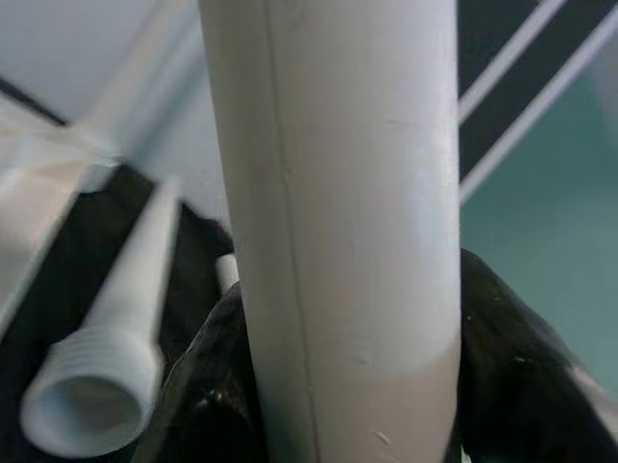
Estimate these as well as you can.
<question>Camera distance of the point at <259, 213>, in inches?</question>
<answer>2.2 in</answer>
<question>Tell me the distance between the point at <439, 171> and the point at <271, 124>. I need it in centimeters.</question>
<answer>2.5 cm</answer>
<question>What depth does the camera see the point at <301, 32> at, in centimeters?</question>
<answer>5.0 cm</answer>
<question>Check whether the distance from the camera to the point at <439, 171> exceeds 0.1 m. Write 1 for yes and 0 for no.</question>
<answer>0</answer>
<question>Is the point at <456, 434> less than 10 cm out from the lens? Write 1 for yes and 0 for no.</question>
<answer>1</answer>
